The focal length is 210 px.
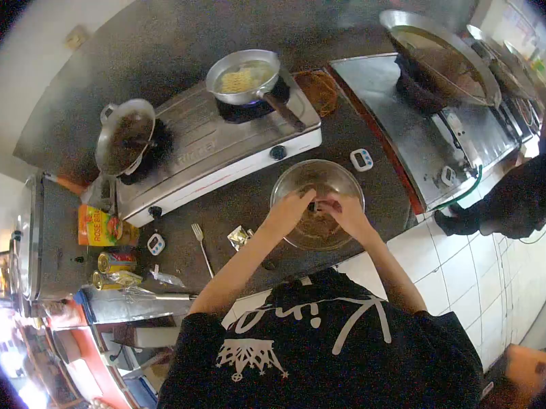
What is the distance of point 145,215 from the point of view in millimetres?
596

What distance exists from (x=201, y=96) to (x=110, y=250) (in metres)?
0.608

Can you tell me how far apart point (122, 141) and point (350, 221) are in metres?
0.716

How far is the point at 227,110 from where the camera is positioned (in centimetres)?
57.7

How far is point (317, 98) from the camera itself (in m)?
0.640

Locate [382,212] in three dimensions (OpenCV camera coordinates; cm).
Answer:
(32.4, 2.2, 55.9)

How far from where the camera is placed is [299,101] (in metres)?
0.535

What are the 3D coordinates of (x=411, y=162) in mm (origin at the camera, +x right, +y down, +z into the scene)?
(454, -139, 569)

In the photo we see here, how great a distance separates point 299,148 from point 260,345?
0.492 meters

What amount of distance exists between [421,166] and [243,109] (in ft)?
1.977

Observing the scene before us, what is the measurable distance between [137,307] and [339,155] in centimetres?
91.9

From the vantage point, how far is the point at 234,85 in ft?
1.685

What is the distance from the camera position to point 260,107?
1.845ft

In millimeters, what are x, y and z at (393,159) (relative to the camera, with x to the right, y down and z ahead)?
(389, -146, 582)

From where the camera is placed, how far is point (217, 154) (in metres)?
0.569

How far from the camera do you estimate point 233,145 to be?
1.855 feet

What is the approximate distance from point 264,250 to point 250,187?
0.906ft

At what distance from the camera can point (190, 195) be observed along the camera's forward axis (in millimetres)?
587
